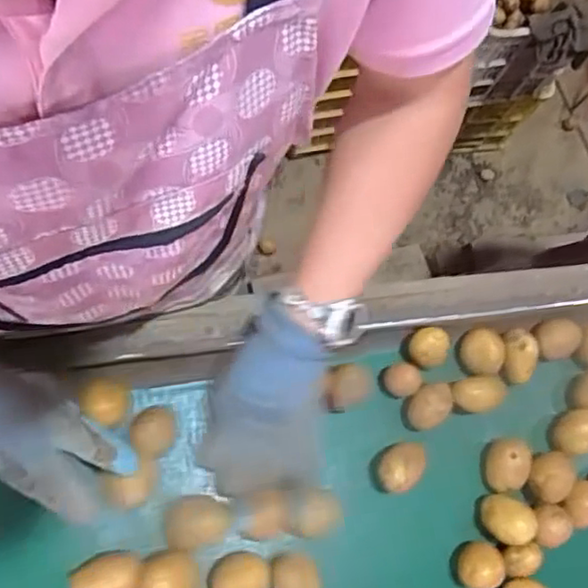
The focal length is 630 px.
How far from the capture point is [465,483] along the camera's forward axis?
2.213 feet

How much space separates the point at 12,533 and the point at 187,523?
156mm

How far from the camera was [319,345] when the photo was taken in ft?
1.726

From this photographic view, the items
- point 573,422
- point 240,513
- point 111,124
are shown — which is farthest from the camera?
point 573,422

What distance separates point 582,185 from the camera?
2.265 m

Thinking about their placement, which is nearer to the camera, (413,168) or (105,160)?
(105,160)

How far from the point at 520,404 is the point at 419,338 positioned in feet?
0.536

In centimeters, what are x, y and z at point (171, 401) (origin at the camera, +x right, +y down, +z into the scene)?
(-11.0, 9.8, 58.3)

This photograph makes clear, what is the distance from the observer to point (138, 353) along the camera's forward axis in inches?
22.40

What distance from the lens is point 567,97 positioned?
7.828ft

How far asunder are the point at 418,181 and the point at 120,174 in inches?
10.59

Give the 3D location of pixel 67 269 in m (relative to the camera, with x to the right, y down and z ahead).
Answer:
(-0.123, -0.013, 0.359)

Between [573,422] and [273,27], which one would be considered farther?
[573,422]

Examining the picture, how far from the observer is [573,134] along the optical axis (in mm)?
2286

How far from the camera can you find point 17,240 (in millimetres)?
308

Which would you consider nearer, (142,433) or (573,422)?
(142,433)

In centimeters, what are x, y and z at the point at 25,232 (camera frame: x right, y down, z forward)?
(-12.3, -2.8, 30.4)

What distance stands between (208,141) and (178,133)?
0.015 meters

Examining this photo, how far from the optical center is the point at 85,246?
0.342m

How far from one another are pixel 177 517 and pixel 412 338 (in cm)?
29.0

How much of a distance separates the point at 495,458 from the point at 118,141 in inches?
20.48

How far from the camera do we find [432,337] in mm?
640

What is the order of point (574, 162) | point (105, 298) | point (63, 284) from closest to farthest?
point (63, 284), point (105, 298), point (574, 162)
